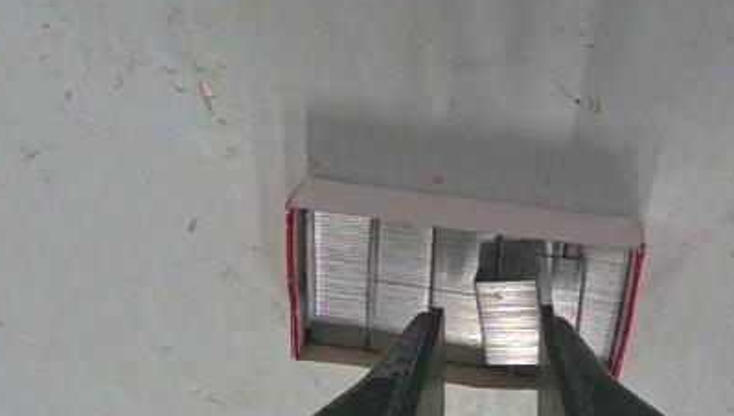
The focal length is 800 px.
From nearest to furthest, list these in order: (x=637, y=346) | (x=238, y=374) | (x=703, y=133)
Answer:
(x=703, y=133) → (x=637, y=346) → (x=238, y=374)

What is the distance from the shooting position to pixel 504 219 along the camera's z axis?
0.152 metres

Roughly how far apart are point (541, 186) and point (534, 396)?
0.167ft

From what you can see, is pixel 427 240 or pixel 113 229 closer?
pixel 427 240

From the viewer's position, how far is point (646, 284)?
6.12 inches

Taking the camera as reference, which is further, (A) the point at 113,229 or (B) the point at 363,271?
(A) the point at 113,229

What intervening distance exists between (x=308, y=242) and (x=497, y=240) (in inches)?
1.45

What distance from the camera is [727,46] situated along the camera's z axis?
0.436 feet

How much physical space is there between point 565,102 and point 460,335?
52mm

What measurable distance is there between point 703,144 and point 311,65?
0.247ft

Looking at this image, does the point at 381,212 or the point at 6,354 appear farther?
the point at 6,354

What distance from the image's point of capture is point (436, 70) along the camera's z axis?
149 millimetres

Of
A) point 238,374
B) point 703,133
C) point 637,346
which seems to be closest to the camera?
point 703,133

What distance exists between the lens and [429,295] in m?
0.158

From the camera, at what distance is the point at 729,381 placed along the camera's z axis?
16.0 centimetres

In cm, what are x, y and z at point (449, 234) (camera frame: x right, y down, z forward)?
(1.6, 0.5, 15.1)

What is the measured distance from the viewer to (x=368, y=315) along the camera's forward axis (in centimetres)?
16.3

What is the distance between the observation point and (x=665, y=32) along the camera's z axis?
0.443 ft

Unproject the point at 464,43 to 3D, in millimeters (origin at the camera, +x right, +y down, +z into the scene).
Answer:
(18, -30, 145)

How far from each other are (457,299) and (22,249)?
9.9cm

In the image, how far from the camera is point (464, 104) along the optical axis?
0.491 ft

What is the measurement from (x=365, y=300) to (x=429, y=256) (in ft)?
0.057

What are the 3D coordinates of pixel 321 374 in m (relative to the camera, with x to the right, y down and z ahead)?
(-0.010, 0.038, 0.185)
